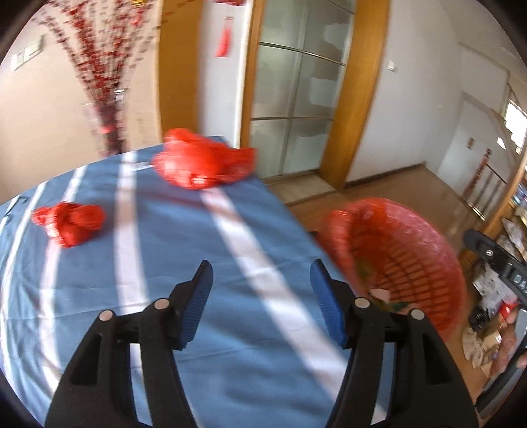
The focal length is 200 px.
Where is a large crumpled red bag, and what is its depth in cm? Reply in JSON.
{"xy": [204, 165], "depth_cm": 25.0}
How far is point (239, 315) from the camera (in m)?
0.16
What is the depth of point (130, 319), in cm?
6.5
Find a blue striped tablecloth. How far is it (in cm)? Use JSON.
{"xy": [165, 263], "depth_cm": 19.0}
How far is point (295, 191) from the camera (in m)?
1.61
